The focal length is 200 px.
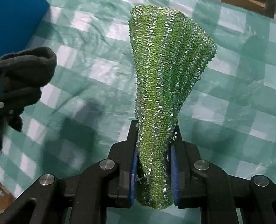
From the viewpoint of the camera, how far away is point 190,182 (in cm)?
7.3

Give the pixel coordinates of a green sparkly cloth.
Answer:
(168, 63)

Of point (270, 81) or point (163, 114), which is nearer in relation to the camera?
point (163, 114)

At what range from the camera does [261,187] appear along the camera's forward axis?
6.1cm

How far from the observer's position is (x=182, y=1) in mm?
229

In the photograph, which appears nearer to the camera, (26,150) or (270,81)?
(270,81)

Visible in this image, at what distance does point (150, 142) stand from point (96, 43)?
0.677ft

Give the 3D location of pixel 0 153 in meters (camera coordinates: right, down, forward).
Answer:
(-0.248, 0.086, 0.287)

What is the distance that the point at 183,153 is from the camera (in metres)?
0.09

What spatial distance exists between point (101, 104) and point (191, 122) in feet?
0.36

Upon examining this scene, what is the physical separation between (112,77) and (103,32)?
68 mm

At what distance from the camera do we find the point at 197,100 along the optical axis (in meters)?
0.22

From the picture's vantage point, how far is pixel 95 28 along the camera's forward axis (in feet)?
0.85

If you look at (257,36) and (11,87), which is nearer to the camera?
(11,87)

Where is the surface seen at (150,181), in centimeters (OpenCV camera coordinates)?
(0.5, 3.3, 9.0)

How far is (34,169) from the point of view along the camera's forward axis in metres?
0.26

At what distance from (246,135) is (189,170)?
0.16 metres

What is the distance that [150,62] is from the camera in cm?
9.5
